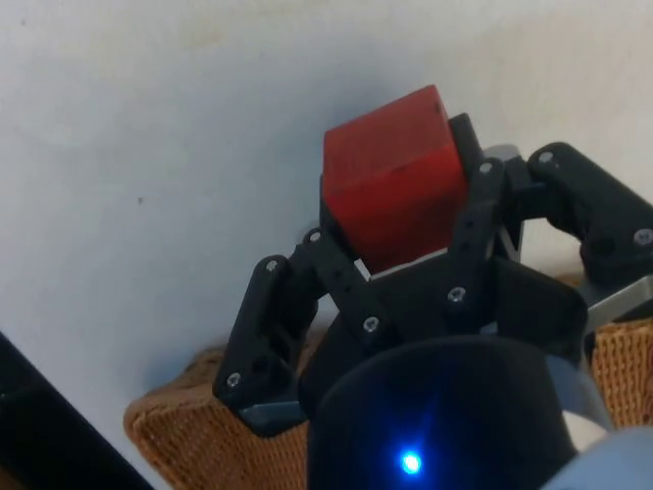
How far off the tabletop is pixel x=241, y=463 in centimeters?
1.6

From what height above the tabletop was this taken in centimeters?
29.2

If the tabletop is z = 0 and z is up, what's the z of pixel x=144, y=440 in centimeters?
6.5

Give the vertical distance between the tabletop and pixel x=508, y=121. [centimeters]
0.0

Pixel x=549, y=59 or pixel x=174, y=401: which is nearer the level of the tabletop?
pixel x=549, y=59

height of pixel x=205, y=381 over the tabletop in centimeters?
5.0

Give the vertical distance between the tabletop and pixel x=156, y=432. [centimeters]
5.4

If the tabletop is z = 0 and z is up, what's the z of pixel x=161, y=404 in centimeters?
6.4

